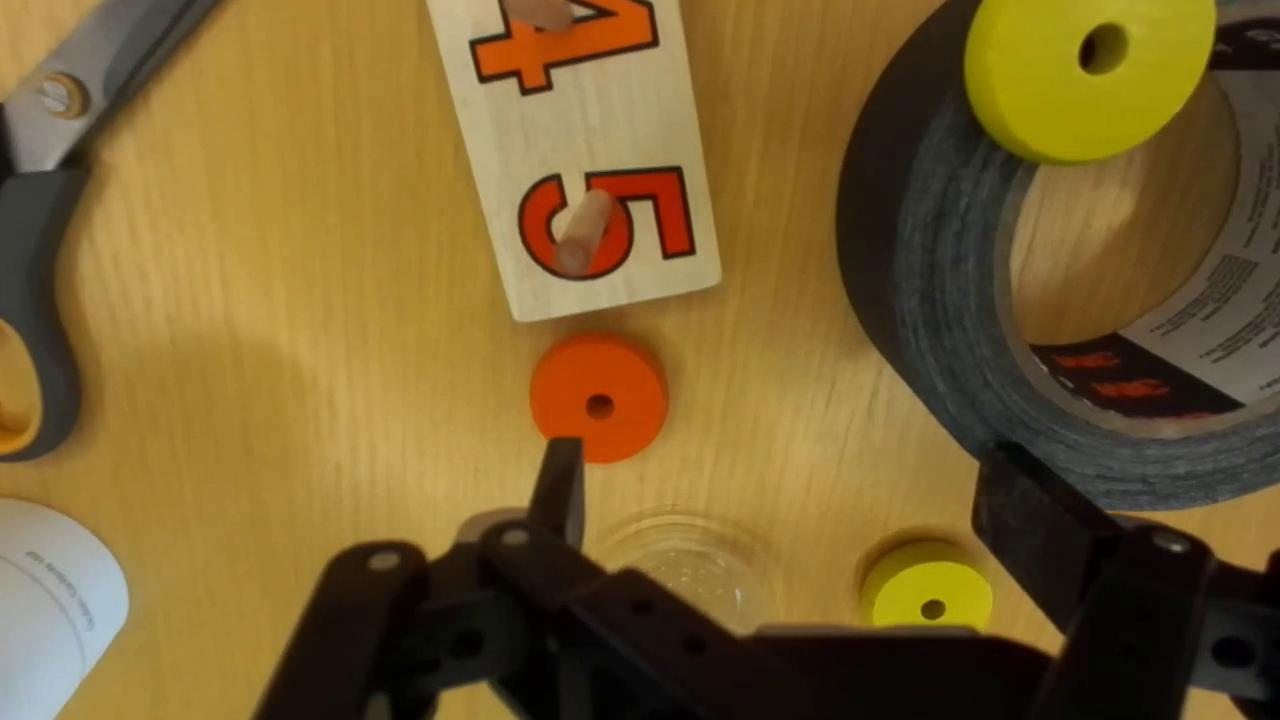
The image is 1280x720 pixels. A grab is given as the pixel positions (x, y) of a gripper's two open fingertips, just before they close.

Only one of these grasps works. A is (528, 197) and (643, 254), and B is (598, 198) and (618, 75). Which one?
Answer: A

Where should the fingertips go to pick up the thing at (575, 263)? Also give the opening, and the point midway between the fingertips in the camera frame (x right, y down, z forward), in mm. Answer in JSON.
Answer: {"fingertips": [[526, 194], [645, 255]], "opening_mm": 30, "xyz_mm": [-13, -32, 167]}

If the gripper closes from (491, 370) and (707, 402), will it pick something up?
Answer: Yes

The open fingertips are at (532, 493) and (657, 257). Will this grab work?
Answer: Yes

